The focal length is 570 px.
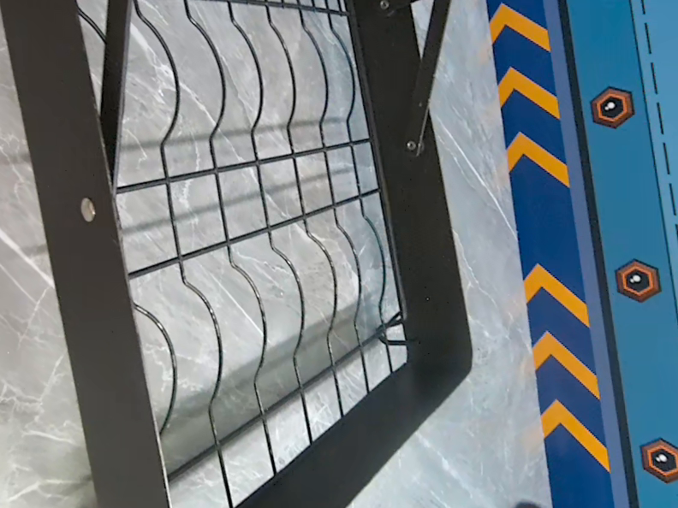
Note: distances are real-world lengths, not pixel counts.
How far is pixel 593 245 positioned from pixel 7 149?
724 mm

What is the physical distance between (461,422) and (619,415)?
0.308 metres

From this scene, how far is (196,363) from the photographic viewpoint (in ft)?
1.003

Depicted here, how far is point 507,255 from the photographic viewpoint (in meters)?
0.727

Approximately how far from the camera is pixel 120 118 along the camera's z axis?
7.37 inches

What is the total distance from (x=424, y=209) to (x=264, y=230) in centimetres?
13.2

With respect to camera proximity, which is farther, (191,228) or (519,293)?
(519,293)

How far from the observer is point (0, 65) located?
0.734ft

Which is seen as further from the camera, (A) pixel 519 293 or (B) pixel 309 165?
(A) pixel 519 293

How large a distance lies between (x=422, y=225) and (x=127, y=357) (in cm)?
27.9

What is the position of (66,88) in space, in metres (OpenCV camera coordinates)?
(-0.097, -0.055, 0.188)

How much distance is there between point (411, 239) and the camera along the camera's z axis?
442 millimetres

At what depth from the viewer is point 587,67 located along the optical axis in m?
0.779

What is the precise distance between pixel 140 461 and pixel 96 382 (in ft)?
0.107

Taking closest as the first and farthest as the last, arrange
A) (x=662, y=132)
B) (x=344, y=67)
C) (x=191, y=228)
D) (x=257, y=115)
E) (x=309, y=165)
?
(x=191, y=228) → (x=257, y=115) → (x=309, y=165) → (x=344, y=67) → (x=662, y=132)

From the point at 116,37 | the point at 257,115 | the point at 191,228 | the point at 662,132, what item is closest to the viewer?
the point at 116,37

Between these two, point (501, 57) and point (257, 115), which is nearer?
point (257, 115)

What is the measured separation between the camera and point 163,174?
11.52 inches

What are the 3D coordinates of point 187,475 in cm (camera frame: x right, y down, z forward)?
(-8.1, 10.8, 29.8)

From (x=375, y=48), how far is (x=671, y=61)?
471mm

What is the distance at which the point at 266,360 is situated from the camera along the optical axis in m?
0.354

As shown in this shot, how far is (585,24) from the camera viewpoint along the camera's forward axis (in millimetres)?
777

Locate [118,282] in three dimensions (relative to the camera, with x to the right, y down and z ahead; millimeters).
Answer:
(-77, 9, 190)
